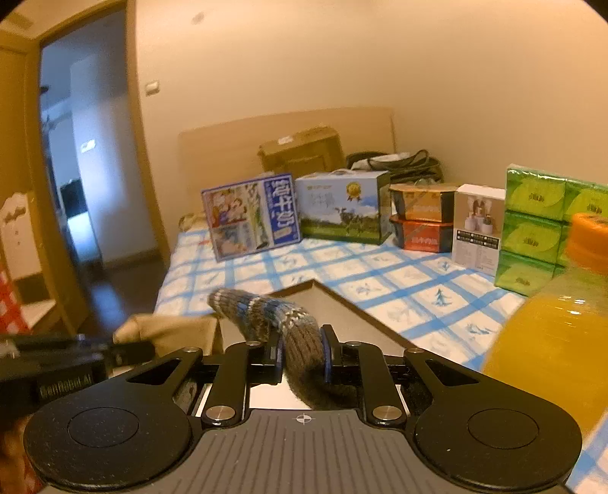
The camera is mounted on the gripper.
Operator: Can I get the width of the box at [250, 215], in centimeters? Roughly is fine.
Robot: ~28cm
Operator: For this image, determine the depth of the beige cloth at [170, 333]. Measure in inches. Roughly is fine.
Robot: ~8in
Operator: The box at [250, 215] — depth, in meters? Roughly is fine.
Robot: ~0.85m
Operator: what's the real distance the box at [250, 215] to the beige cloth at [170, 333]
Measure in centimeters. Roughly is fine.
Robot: ~69cm
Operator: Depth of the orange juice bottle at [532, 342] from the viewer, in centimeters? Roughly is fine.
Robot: ~9cm
